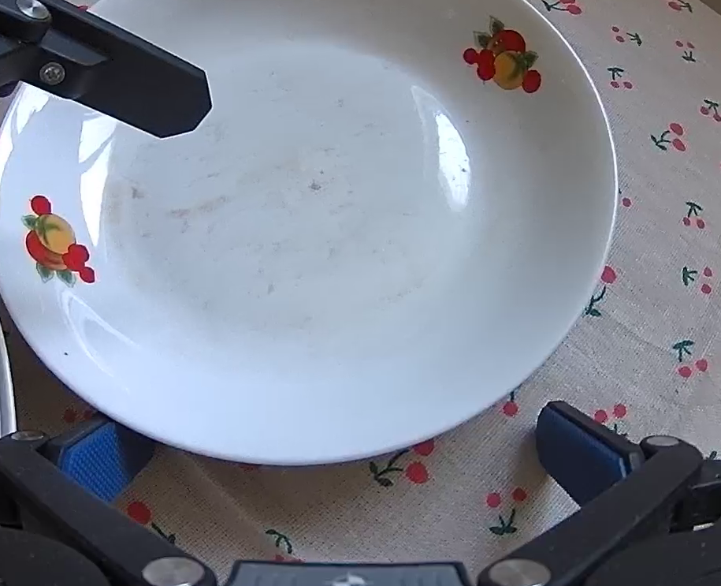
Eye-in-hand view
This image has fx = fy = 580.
Between the spot at pixel (59,315) and the spot at pixel (682,207), the one closer to the camera is the spot at pixel (59,315).
Out of the spot at pixel (451,248) and the spot at pixel (605,42), closest to the camera is the spot at pixel (451,248).
The camera sees the spot at pixel (174,363) at a depth of fourteen centimetres.
The 3D distance between the spot at pixel (589,60) and the spot at pixel (682,207) comes to seven centimetres.
Looking at the spot at pixel (104,490) and the spot at pixel (589,60), the camera sits closer to the spot at pixel (104,490).
The straight-line distance between the spot at pixel (605,42) and the spot at pixel (104,490) is twenty-three centimetres.
